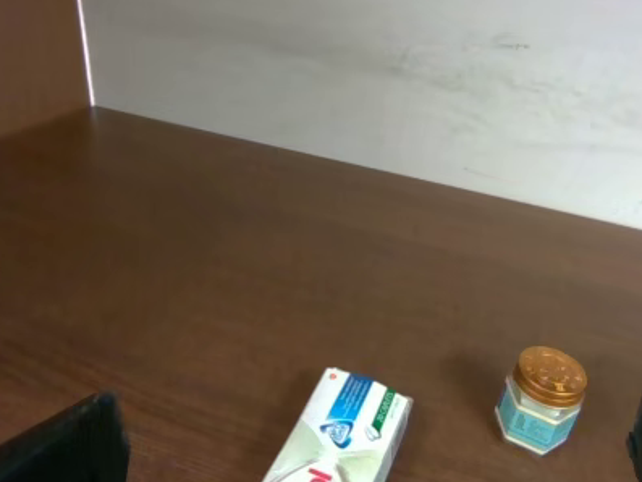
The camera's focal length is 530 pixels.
the depth at pixel 190,435? Round it.
Answer:
approximately 30 centimeters
Find the depth of pixel 160,295. Round it.
Answer:
approximately 40 centimeters
Does pixel 248,479 fall at a range of less than 37 centimeters from the camera?
Answer:
yes
Range to pixel 254,253? Round it.
Answer:
approximately 46 centimeters
Pixel 602,334 closer than 20 centimeters to the lens?
Answer:
no
Find the distance between pixel 136,7 and pixel 602,334. Round it.
Answer:
approximately 64 centimeters
Can you tell how far pixel 369,372 is from the camera? Round it.
Answer:
approximately 34 centimeters
How far back from the lens is pixel 136,7? Round it.
Answer:
approximately 67 centimeters
